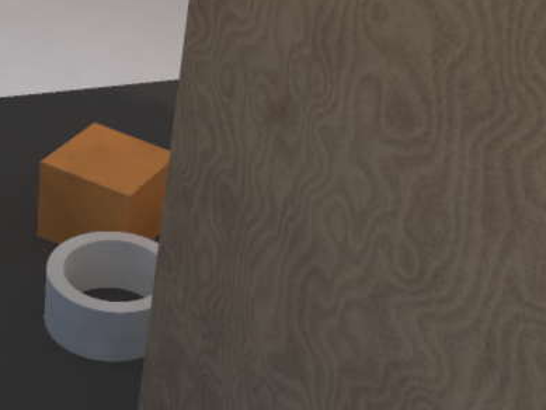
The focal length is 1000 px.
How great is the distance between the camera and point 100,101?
1.074 metres

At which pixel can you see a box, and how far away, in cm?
(101, 186), 81.1 cm

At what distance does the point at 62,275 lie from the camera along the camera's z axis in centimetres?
75.1

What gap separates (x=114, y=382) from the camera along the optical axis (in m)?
0.735

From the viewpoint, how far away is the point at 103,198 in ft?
2.681

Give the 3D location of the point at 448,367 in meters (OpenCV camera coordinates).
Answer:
(0.054, 0.050, 0.301)

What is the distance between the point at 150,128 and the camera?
1.046 meters

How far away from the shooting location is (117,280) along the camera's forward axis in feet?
2.692

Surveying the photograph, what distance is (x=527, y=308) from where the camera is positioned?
0.265 meters

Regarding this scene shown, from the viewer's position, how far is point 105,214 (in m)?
0.824
